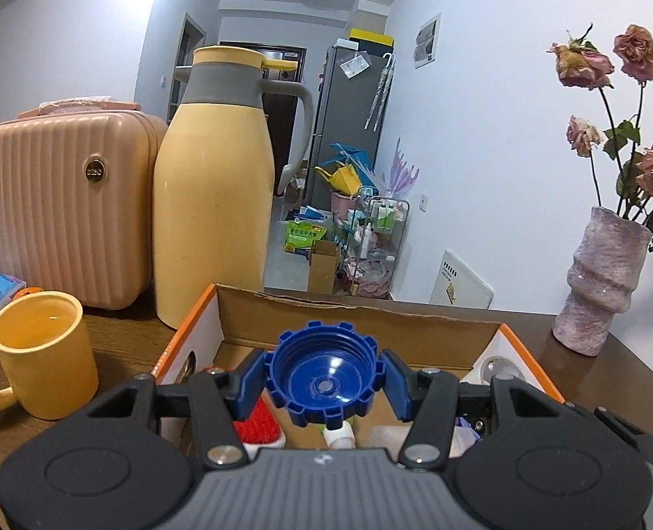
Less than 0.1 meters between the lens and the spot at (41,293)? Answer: no
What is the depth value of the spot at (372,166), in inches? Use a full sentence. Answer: The range from the camera to the spot at (372,166) is 110.3 inches.
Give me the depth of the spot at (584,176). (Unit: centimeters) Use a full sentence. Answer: Measured from the camera, the spot at (584,176) is 68.6 centimeters away.
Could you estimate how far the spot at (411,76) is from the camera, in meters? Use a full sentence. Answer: In camera coordinates, the spot at (411,76) has a depth of 2.064 meters.
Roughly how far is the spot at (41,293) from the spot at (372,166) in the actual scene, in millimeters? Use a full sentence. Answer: The actual distance between the spot at (41,293) and the spot at (372,166) is close to 2792 millimeters.
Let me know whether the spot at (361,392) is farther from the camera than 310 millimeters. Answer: no
